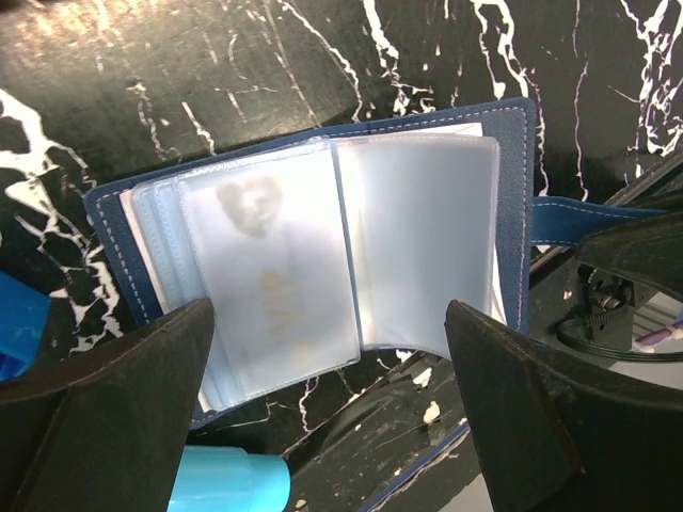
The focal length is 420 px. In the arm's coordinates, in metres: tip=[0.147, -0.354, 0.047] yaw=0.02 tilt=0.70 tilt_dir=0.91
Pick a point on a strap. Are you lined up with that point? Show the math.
Strap: at (562, 219)
Going straight down, the gripper lands at: (307, 292)
Error right in the image ≈ 0.095 m
Error up in the image ≈ 0.027 m
Image right, in the arm's axes = (cos(yaw), sin(yaw)) = (cos(0.02), sin(0.02)) = (1.000, 0.020)
Image up, in the arm's axes = (-sin(yaw), cos(yaw)) = (-0.020, 1.000)
Move = error right × image right + error up × image up = 0.095 × (1.000, 0.020) + 0.027 × (-0.020, 1.000) = (0.094, 0.029) m
New position = tip + move = (0.147, -0.354) + (0.094, 0.029) = (0.241, -0.325) m
Distance to move = √(0.094² + 0.029²) = 0.098 m
Lined up (within 0.02 m)? 0.098 ≥ 0.02, so no
